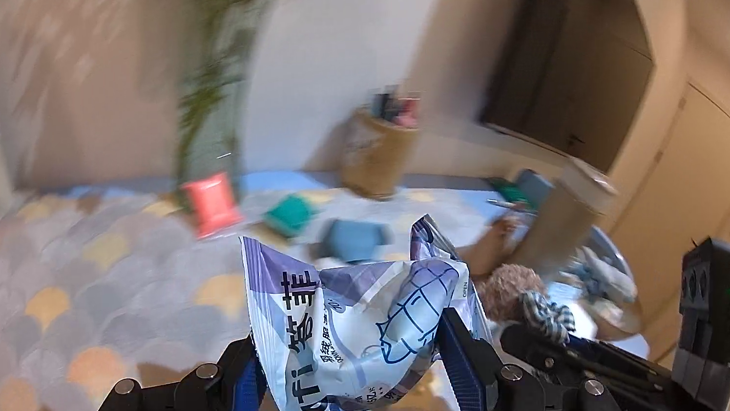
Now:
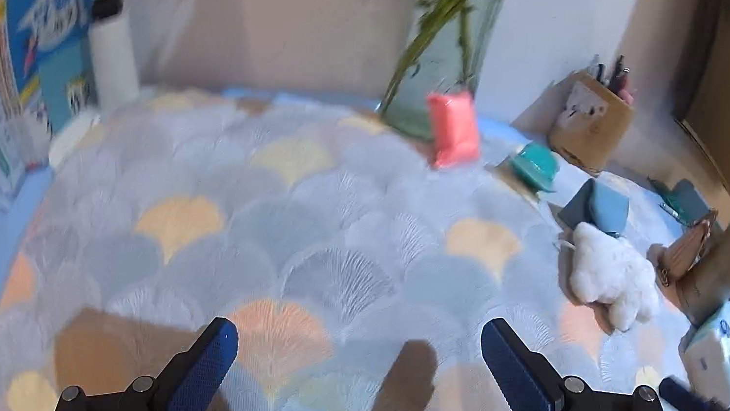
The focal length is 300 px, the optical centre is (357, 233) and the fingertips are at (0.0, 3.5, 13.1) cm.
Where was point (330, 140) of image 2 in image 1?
[132, 229]
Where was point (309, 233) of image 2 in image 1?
[112, 304]
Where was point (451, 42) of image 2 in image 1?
[215, 126]
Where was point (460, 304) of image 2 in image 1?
[201, 337]
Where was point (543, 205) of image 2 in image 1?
[297, 247]
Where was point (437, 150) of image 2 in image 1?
[199, 224]
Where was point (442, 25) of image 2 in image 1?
[206, 115]
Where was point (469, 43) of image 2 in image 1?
[227, 125]
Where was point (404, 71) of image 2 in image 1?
[184, 159]
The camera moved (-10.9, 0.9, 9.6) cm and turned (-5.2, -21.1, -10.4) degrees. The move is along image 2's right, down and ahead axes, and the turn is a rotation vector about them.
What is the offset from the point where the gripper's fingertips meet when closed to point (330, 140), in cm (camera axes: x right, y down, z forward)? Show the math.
Same point in image 1: (132, 229)
Lens distortion: too large to triangulate
Estimated depth ≈ 23.1 cm
Right of the camera ≈ -2.2 cm
Down from the camera ≈ -7.4 cm
Offset = (right, down, depth) − fingertips = (-2.2, -7.4, 23.1) − (0.0, 3.5, 13.1) = (-2.2, -10.9, 10.0) cm
Between the fingers? no
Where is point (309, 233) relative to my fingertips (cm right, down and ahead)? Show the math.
Same point in image 1: (112, 304)
Lens distortion: too large to triangulate
Estimated depth ≈ 16.7 cm
Right of the camera = (x − centre x) × depth ÷ focal length = (309 − 357) × 16.7 ÷ 300 = -2.7 cm
Down from the camera = (y − centre y) × depth ÷ focal length = (233 − 233) × 16.7 ÷ 300 = 0.0 cm
Offset = (right, down, depth) − fingertips = (-2.7, 0.0, 16.7) − (0.0, 3.5, 13.1) = (-2.7, -3.5, 3.6) cm
Between the fingers? no
